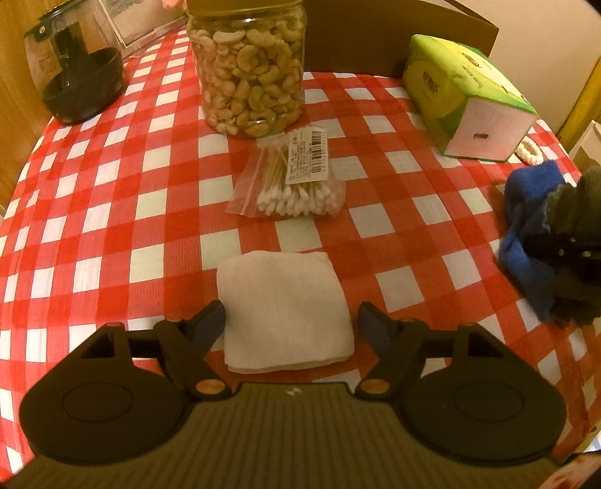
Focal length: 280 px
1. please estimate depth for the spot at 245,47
6.6 in.
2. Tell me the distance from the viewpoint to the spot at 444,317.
6.4 in.
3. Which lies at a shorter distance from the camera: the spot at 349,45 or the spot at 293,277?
The spot at 293,277.
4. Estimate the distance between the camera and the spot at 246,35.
6.4 in.
